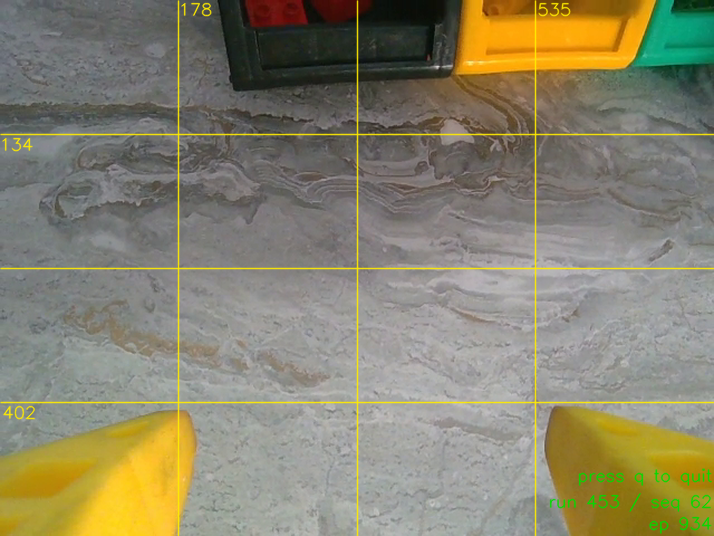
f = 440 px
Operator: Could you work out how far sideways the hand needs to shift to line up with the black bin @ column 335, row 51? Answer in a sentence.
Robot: The lateral shift required before the jaws line up with the black bin @ column 335, row 51 is 1.7cm to the left.
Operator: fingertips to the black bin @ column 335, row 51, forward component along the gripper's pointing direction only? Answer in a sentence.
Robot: In the gripper's forward direction, the gap from the tips to the black bin @ column 335, row 51 measures 17.9cm.
